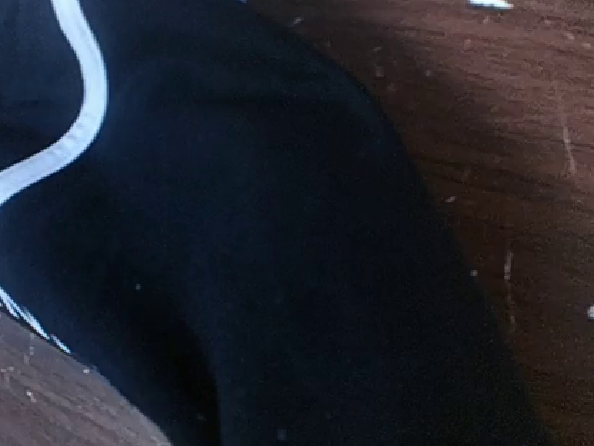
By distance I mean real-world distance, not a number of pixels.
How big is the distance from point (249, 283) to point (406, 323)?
31 mm

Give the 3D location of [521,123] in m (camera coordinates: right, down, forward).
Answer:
(0.043, -0.018, 0.085)

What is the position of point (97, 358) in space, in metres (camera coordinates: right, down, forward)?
(-0.050, 0.035, 0.114)

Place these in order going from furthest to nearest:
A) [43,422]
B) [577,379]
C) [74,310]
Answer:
[43,422], [74,310], [577,379]

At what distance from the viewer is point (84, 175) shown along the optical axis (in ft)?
0.383

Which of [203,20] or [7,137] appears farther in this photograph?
[7,137]

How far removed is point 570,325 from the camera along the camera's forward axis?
83 millimetres

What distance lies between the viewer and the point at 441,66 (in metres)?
0.090

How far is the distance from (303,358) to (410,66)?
0.197 feet

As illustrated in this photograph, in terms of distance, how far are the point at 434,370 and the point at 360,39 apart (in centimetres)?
6.7

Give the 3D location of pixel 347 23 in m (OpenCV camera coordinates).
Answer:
(0.011, -0.042, 0.097)

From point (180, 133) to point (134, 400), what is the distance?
0.066 metres

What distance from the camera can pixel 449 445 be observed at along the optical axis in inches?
3.10

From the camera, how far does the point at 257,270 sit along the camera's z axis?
0.093 m

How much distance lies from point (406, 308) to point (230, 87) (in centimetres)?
5.6

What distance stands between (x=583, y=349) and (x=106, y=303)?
108 millimetres

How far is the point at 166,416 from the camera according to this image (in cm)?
10.6

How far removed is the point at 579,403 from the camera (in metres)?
0.082

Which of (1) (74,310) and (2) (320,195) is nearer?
(2) (320,195)

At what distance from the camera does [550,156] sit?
0.274 feet

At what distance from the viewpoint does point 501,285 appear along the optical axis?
3.46 inches

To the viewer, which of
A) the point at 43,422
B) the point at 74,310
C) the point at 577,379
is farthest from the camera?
the point at 43,422

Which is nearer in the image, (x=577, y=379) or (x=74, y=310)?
(x=577, y=379)
